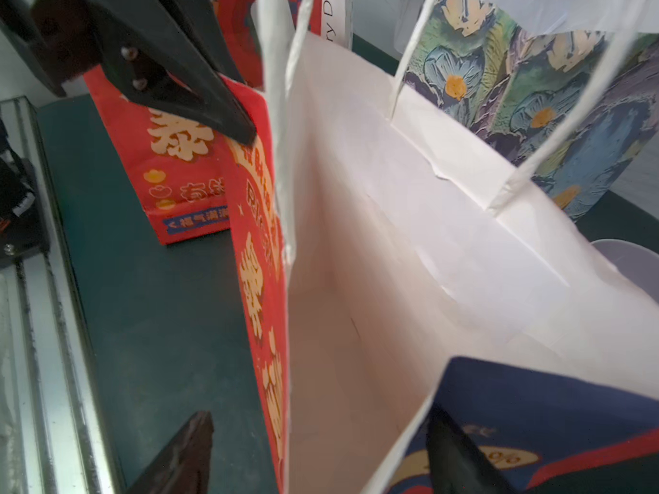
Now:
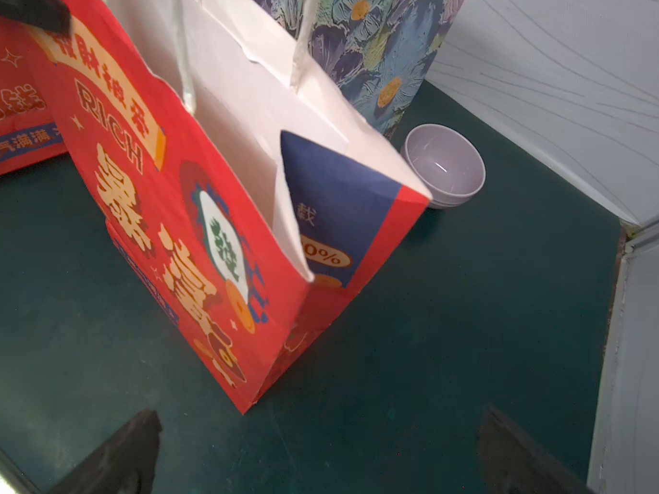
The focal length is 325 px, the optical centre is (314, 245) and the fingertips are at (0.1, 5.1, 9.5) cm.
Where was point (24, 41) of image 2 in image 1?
[223, 147]
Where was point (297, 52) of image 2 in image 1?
[515, 175]
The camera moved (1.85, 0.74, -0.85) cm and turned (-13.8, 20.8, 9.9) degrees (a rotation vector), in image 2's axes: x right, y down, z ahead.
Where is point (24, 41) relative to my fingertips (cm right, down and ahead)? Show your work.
In image 1: (223, 147)
Lens distortion: small, but non-square pixels can throw off triangulation
Estimated depth ≈ 18.9 cm
Right of the camera ≈ -17.0 cm
Down from the camera ≈ -11.1 cm
From the fingertips = (right, down, depth) − fingertips = (-17.0, -11.1, 18.9) − (0.1, 5.1, 9.5) = (-17.1, -16.2, 9.4) cm
Between the fingers? no
